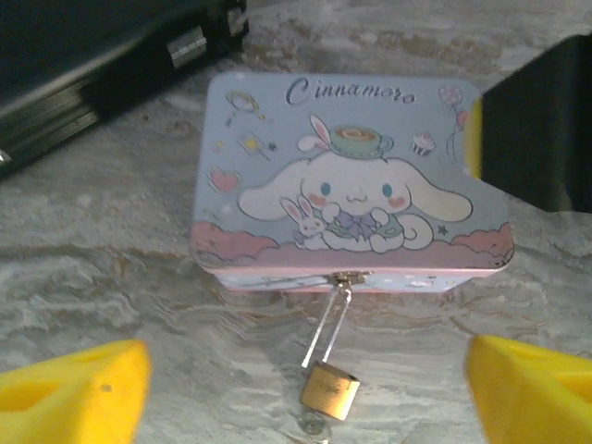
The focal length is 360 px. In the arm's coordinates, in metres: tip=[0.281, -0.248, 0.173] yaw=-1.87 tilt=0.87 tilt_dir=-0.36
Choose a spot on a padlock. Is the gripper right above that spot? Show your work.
Padlock: at (329, 390)
Spot straight below the gripper: (289, 374)
Gap right in the picture ≈ 0.024 m
Gap up in the picture ≈ -0.009 m
Picture right, in the arm's axes = (cos(yaw), sin(yaw)) = (cos(-1.87), sin(-1.87)) = (-0.295, -0.956)
Picture up, in the arm's axes = (-sin(yaw), cos(yaw)) = (0.956, -0.295)
Move = gap right × picture right + gap up × picture up = 0.024 × (-0.295, -0.956) + (-0.009) × (0.956, -0.295) = (-0.016, -0.020) m
Goal = tip + move = (0.281, -0.248) + (-0.016, -0.020) = (0.265, -0.268) m
Distance to move = √((-0.016)² + (-0.020)²) = 0.026 m
Lined up (within 0.02 m)? 0.026 ≥ 0.02, so no
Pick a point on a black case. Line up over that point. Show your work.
Black case: at (92, 66)
Spot straight below the gripper: (289, 374)
Gap right in the picture ≈ -0.141 m
Gap up in the picture ≈ 0.197 m
Picture right, in the arm's axes = (cos(yaw), sin(yaw)) = (cos(-1.87), sin(-1.87)) = (-0.295, -0.956)
Picture up, in the arm's axes = (-sin(yaw), cos(yaw)) = (0.956, -0.295)
Move = gap right × picture right + gap up × picture up = -0.141 × (-0.295, -0.956) + 0.197 × (0.956, -0.295) = (0.230, 0.077) m
Goal = tip + move = (0.281, -0.248) + (0.230, 0.077) = (0.511, -0.171) m
Distance to move = √(0.230² + 0.077²) = 0.243 m
Already lined up (within 0.02 m)? 0.243 ≥ 0.02, so no
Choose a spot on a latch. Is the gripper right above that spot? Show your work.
Latch: at (347, 277)
Spot straight below the gripper: (289, 374)
Gap right in the picture ≈ 0.031 m
Gap up in the picture ≈ 0.049 m
Picture right, in the arm's axes = (cos(yaw), sin(yaw)) = (cos(-1.87), sin(-1.87)) = (-0.295, -0.956)
Picture up, in the arm's axes = (-sin(yaw), cos(yaw)) = (0.956, -0.295)
Move = gap right × picture right + gap up × picture up = 0.031 × (-0.295, -0.956) + 0.049 × (0.956, -0.295) = (0.038, -0.044) m
Goal = tip + move = (0.281, -0.248) + (0.038, -0.044) = (0.319, -0.292) m
Distance to move = √(0.038² + (-0.044)²) = 0.058 m
Lined up (within 0.02 m)? 0.058 ≥ 0.02, so no
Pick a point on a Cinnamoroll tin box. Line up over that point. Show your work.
Cinnamoroll tin box: at (347, 176)
Spot straight below the gripper: (289, 374)
Gap right in the picture ≈ 0.029 m
Gap up in the picture ≈ 0.102 m
Picture right, in the arm's axes = (cos(yaw), sin(yaw)) = (cos(-1.87), sin(-1.87)) = (-0.295, -0.956)
Picture up, in the arm's axes = (-sin(yaw), cos(yaw)) = (0.956, -0.295)
Move = gap right × picture right + gap up × picture up = 0.029 × (-0.295, -0.956) + 0.102 × (0.956, -0.295) = (0.089, -0.058) m
Goal = tip + move = (0.281, -0.248) + (0.089, -0.058) = (0.370, -0.306) m
Distance to move = √(0.089² + (-0.058)²) = 0.106 m
Already lined up (within 0.02 m)? 0.106 ≥ 0.02, so no
